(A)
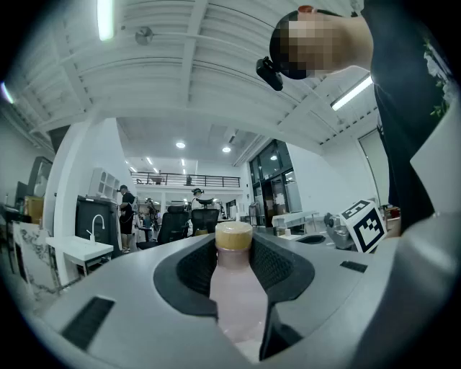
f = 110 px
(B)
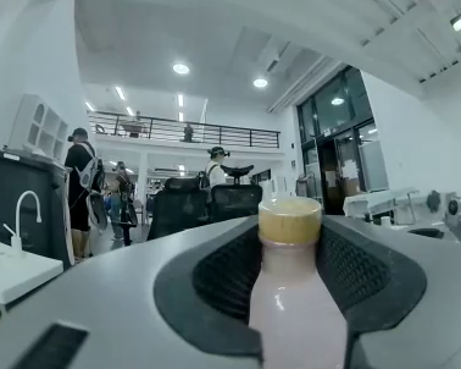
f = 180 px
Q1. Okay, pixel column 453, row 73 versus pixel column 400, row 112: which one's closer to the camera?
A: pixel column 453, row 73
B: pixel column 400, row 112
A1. A: pixel column 453, row 73

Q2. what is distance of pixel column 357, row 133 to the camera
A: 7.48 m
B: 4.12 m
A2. B: 4.12 m

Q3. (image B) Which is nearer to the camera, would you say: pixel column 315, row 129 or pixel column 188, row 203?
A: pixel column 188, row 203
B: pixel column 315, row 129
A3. A: pixel column 188, row 203

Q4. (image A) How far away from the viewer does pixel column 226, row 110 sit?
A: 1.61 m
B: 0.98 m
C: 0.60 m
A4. A: 1.61 m

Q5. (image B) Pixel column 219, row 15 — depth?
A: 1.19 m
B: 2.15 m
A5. A: 1.19 m

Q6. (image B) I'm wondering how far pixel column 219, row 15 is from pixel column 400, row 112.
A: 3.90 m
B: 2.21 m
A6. A: 3.90 m

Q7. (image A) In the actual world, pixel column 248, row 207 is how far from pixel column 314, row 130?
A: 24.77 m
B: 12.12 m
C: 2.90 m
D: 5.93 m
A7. D: 5.93 m

